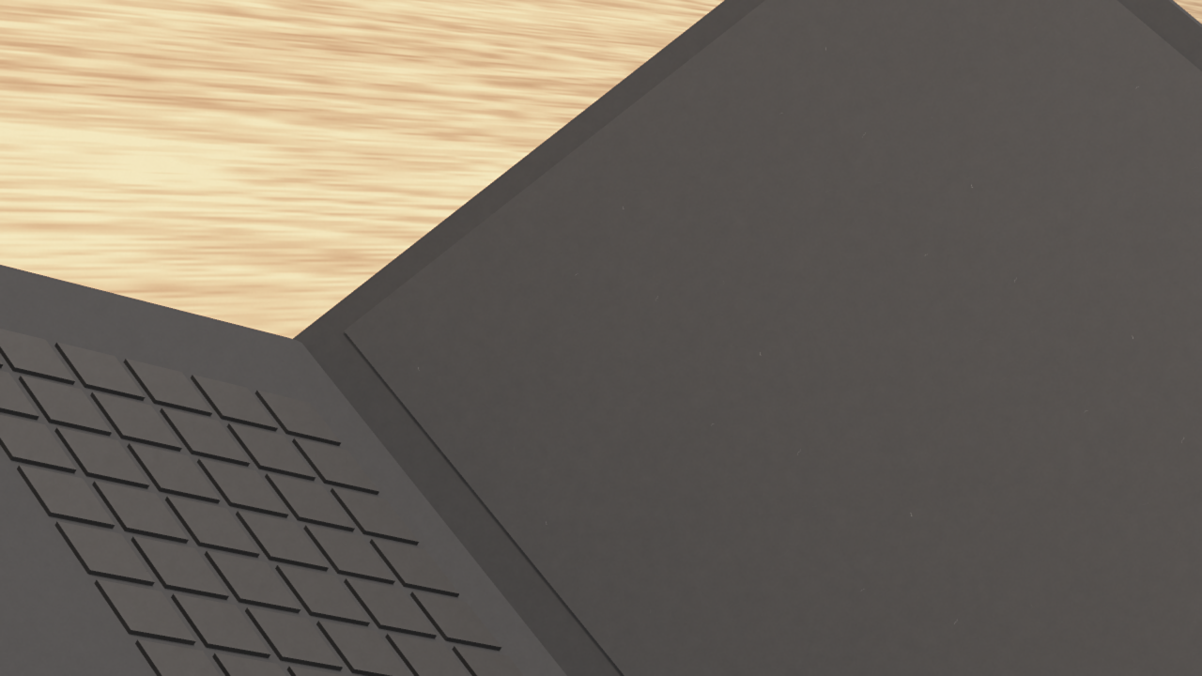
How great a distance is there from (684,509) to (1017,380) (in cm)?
7.9

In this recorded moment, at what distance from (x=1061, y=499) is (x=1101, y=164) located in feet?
0.287

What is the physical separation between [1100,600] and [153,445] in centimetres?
20.2

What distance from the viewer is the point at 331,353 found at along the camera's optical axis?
2.906 feet

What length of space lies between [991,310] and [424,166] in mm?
325

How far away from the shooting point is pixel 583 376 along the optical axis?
85.1 centimetres

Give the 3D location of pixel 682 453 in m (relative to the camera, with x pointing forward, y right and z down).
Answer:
(0.828, 0.018, 0.026)

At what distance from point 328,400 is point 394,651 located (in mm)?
114

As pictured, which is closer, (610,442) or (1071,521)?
(1071,521)

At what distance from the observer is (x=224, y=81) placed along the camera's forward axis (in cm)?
107.4

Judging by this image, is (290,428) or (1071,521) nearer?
(1071,521)

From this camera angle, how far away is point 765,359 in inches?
32.83

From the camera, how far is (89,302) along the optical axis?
2.757ft

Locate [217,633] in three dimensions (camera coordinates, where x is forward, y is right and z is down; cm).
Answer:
(72.7, -7.5, 5.8)

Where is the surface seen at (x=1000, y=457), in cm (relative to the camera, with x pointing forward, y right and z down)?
(79.4, 8.5, 2.6)

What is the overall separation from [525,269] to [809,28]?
3.51 inches

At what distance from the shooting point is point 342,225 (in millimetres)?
1021

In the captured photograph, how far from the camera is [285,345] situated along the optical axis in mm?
884

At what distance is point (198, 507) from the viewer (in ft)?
2.539

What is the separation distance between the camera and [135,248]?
92.1cm
